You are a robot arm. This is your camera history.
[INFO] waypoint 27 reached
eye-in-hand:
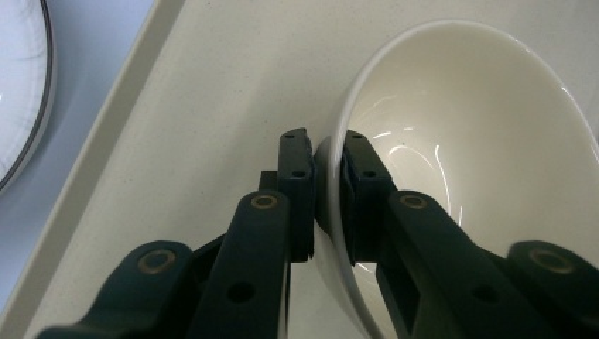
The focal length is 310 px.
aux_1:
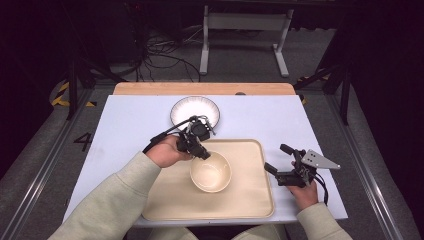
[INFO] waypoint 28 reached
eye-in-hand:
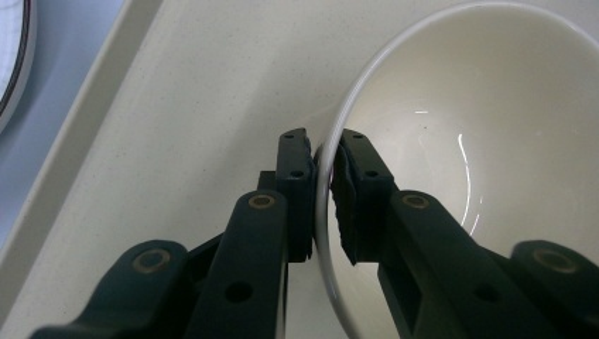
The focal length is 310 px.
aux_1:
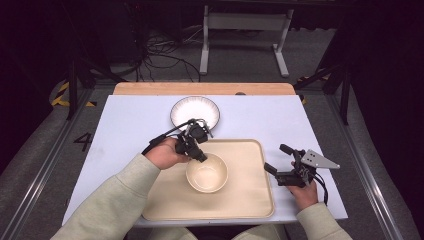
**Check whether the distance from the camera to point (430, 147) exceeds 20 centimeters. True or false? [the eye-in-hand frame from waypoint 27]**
False.

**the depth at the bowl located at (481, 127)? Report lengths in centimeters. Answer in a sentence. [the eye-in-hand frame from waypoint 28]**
The bowl located at (481, 127) lies at roughly 13.3 centimeters from the camera.

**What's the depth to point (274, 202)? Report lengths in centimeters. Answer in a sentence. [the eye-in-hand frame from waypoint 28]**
The distance from the camera to point (274, 202) is 7.7 centimeters.

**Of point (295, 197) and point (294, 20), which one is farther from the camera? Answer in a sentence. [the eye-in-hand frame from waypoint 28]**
Comparing point (294, 20) with point (295, 197), the object at greater depth is point (294, 20).

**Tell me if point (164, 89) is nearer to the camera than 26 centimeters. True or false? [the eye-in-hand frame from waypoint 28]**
True.

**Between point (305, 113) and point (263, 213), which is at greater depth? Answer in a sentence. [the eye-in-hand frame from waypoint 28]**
Of point (305, 113) and point (263, 213), the one with the larger depth is point (305, 113).

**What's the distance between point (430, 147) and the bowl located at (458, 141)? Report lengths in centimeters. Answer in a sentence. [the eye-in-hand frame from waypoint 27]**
As the crow flies, point (430, 147) to the bowl located at (458, 141) is 1.3 centimeters.

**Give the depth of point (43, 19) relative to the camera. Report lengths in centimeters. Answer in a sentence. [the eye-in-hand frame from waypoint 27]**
The camera depth at point (43, 19) is 13.4 centimeters.

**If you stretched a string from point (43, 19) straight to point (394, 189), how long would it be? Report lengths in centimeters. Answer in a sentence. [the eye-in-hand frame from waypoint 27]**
Between point (43, 19) and point (394, 189), the distance is 16.4 centimeters.

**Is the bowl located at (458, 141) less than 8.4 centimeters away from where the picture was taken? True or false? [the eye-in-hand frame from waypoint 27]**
False.

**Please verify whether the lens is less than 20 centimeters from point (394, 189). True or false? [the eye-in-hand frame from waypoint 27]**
True.

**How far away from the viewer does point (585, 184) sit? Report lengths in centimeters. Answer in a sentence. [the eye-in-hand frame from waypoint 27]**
The depth of point (585, 184) is 10.6 centimeters.

